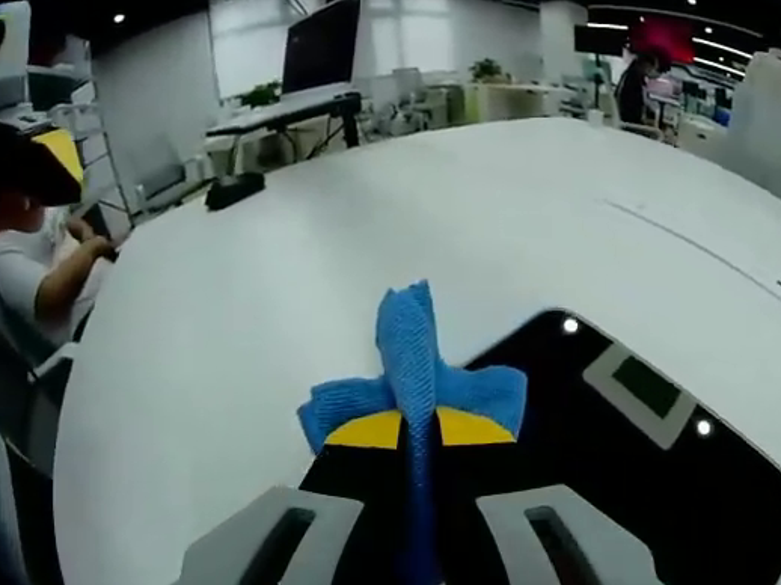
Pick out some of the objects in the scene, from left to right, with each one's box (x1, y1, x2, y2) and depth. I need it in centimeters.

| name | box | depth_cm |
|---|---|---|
| white office chair | [131, 134, 213, 214] | 205.0 |
| green potted plant | [238, 80, 280, 109] | 214.6 |
| white office chair | [392, 68, 434, 134] | 380.1 |
| white desk | [464, 83, 576, 122] | 322.1 |
| green potted plant | [469, 59, 504, 83] | 345.4 |
| black computer monitor | [574, 26, 629, 56] | 245.8 |

